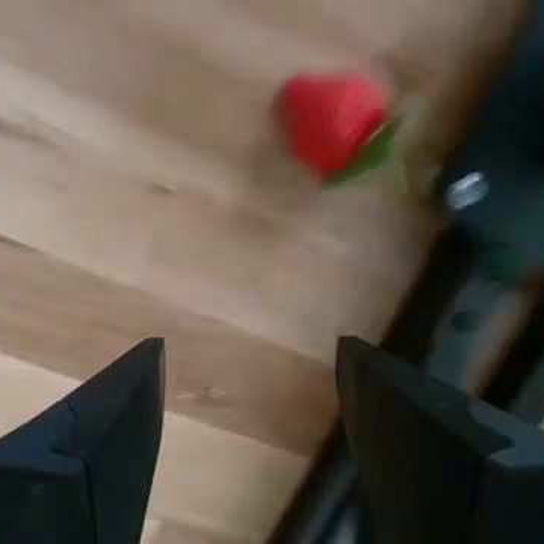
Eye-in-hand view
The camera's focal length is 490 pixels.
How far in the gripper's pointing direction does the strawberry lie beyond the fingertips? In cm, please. 6.2cm
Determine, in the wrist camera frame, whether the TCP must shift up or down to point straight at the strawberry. up
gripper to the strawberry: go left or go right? right
